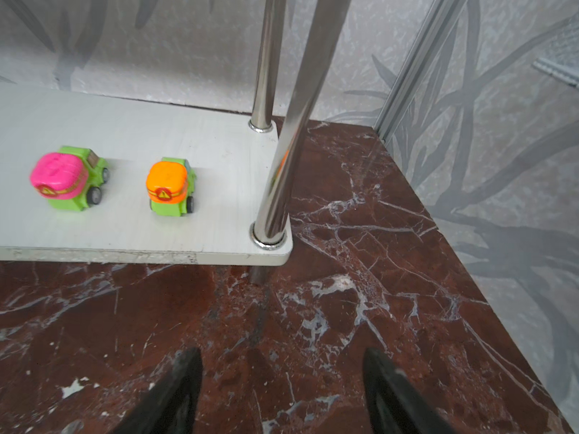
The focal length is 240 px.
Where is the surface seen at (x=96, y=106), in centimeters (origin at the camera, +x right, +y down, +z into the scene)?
(-21.1, -11.3, 25.9)

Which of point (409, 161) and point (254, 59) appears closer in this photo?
point (254, 59)

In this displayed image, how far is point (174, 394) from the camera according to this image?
0.070 meters

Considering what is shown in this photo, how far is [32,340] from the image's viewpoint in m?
0.174

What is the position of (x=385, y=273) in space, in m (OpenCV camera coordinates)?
(0.110, 0.062, 0.288)

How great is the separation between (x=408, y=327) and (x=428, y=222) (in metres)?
0.168

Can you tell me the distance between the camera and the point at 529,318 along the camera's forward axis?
306 mm

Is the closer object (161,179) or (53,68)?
(161,179)

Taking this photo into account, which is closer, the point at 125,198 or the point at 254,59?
the point at 125,198

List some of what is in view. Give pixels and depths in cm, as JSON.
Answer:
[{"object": "orange-topped car", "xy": [170, 188], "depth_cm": 16.5}, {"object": "chrome post", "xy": [294, 124], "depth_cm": 13.0}, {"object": "pink-topped car", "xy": [67, 178], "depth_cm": 15.5}]

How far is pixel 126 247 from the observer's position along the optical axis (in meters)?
0.167

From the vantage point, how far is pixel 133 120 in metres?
0.257

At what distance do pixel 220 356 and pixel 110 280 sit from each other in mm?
118

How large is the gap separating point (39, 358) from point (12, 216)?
9.8 cm

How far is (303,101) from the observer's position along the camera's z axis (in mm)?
118

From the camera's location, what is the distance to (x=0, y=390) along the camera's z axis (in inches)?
6.07

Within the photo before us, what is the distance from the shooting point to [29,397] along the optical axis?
156 millimetres

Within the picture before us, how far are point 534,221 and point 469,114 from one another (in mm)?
173
